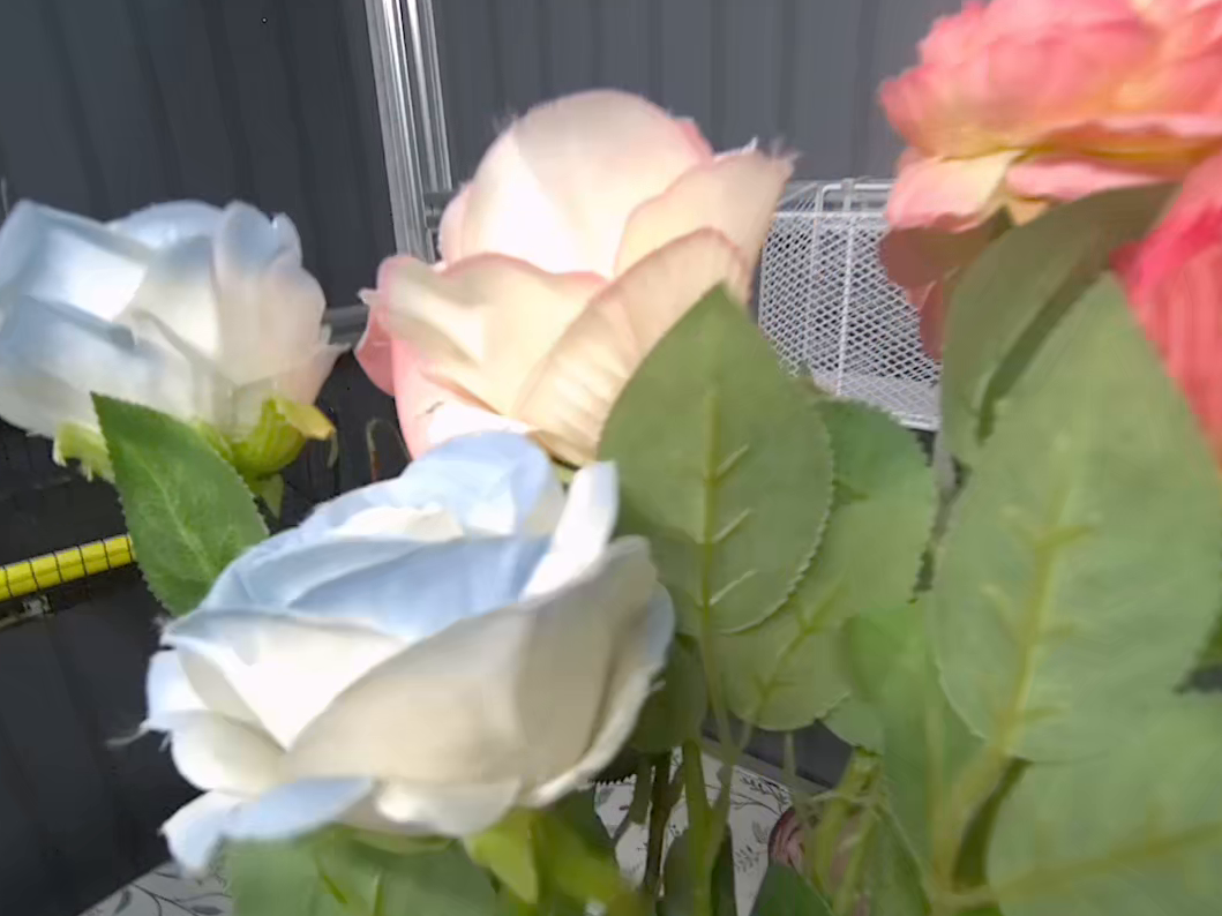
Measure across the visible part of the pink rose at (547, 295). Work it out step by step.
Physical size ≈ 8.2 cm
Opposite edges: (408, 445), (699, 134)
Apparent size = sqrt((699 - 408)^2 + (445 - 134)^2) = 426 px
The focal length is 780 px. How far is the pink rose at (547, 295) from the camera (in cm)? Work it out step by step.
Distance = focal length * physical size / apparent size = 780 * 8.2 / 426 = 15.0 cm
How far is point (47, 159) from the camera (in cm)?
53.6
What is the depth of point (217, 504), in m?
0.152
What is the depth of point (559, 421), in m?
0.143
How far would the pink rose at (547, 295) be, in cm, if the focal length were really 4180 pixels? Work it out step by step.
Distance = focal length * physical size / apparent size = 4180 * 8.2 / 426 = 80.5 cm
